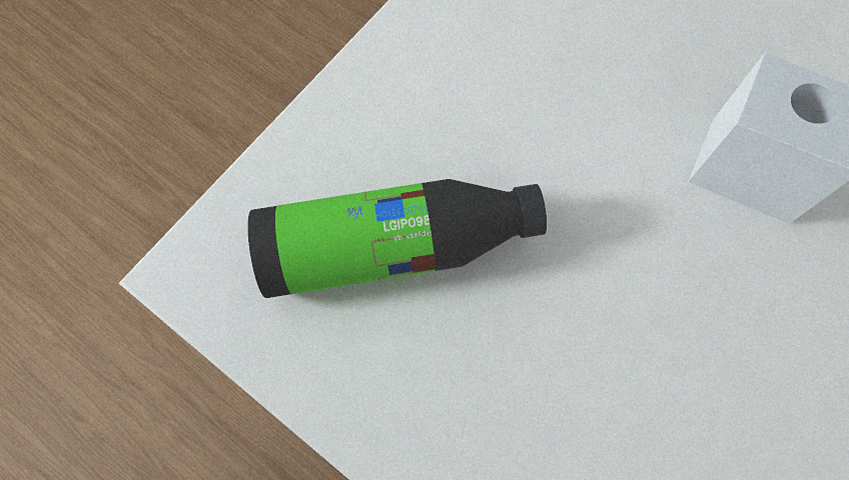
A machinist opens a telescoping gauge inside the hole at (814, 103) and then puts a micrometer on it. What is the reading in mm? 24
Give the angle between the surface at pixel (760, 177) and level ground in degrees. 90
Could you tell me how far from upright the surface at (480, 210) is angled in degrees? 67
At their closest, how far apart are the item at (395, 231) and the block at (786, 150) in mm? 101
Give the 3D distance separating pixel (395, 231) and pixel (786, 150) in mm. 210
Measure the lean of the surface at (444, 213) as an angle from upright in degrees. 83
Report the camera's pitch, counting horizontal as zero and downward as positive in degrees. 71
